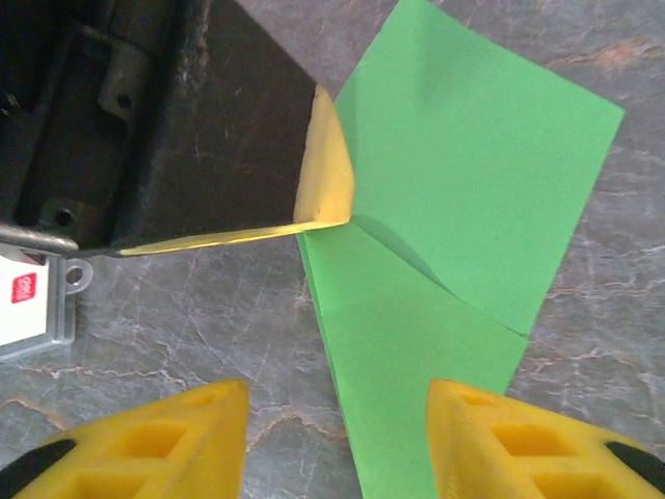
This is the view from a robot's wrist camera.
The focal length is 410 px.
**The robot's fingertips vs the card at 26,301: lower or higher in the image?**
Lower.

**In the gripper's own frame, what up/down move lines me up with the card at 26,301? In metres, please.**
Down 0.023 m.

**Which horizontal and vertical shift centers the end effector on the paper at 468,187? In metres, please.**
Right 0.051 m; up 0.024 m.

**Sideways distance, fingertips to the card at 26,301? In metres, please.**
Left 0.131 m.

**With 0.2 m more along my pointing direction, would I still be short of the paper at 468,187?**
No.

